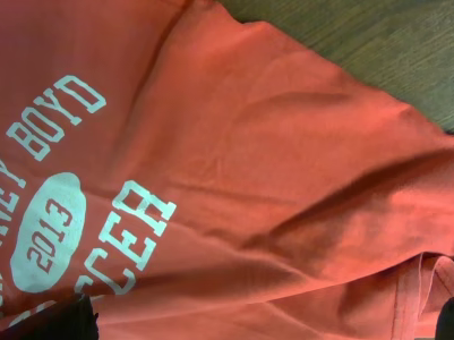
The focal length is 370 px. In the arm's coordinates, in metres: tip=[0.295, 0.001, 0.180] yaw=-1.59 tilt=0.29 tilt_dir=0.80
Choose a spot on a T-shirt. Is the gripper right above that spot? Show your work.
T-shirt: pixel (162, 168)
Where the gripper would land: (322, 171)
Offset right in the image ≈ -0.130 m
Offset up in the image ≈ -0.003 m
Image right, in the arm's axes = (cos(yaw), sin(yaw)) = (cos(-1.59), sin(-1.59)) = (-0.019, -1.000)
Image up, in the arm's axes = (-sin(yaw), cos(yaw)) = (1.000, -0.019)
Move = offset right * image right + offset up * image up = -0.130 * (-0.019, -1.000) + (-0.003) * (1.000, -0.019) = (-0.001, 0.130) m
Goal = tip + move = (0.295, 0.001) + (-0.001, 0.130) = (0.294, 0.131) m
Length of the move = sqrt((-0.001)^2 + 0.130^2) = 0.130 m
Lined up (within 0.02 m)? 0.130 >= 0.02, so no
